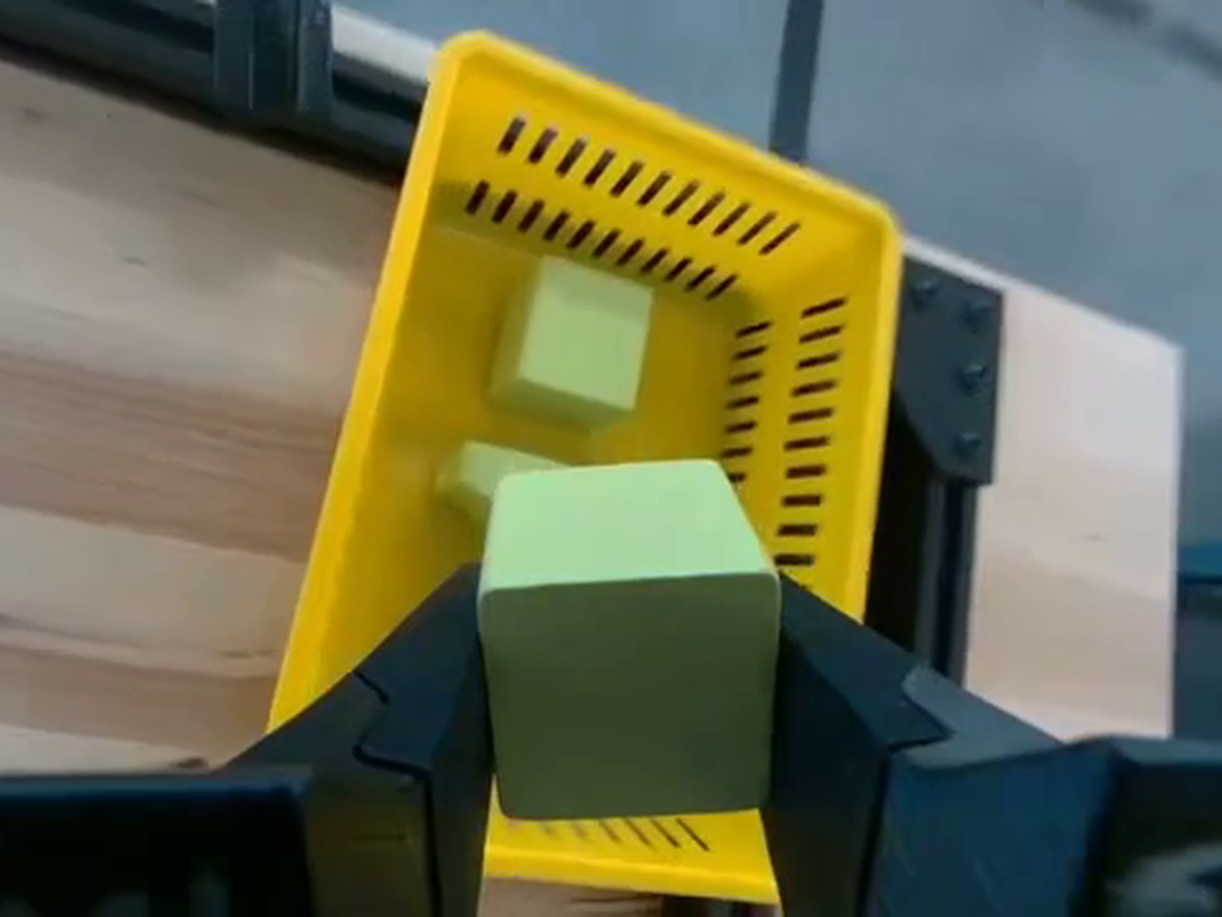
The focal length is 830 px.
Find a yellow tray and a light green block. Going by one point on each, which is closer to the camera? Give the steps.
Yellow tray: at (561, 169), depth ≈ 19.0 cm
Light green block: at (630, 584), depth ≈ 8.1 cm
Comparison: 8.1 < 19.0
Closer to the camera: light green block
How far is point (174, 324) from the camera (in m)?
0.19
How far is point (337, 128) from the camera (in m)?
0.19
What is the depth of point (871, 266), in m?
0.20
